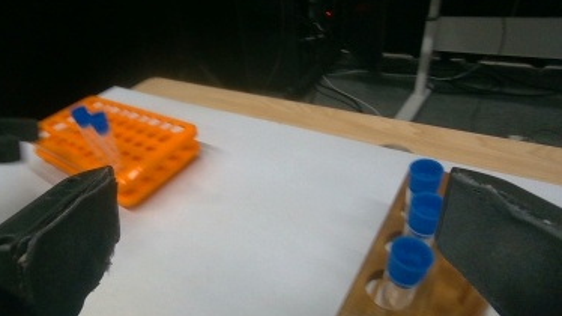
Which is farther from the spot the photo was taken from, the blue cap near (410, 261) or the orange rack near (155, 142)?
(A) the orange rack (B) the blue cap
(A) the orange rack

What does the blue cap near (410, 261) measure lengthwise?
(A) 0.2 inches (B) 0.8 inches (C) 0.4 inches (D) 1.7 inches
(B) 0.8 inches

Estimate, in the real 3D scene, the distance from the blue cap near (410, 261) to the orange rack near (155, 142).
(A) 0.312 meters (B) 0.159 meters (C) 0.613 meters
(A) 0.312 meters

